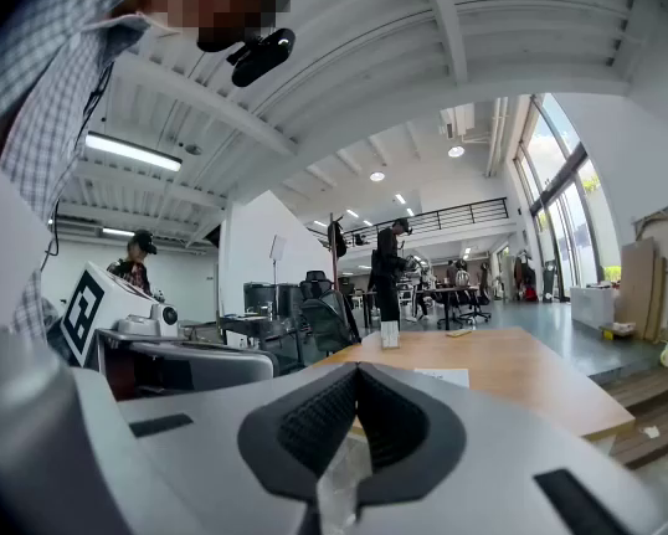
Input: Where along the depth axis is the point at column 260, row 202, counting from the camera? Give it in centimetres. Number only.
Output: 378.2
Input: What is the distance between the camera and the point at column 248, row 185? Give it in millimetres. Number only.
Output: 2760
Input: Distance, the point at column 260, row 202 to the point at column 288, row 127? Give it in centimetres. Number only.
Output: 217.3
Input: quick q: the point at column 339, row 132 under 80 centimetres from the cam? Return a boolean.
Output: false
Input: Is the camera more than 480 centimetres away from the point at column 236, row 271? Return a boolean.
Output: false
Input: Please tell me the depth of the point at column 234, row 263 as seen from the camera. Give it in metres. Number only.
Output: 3.148
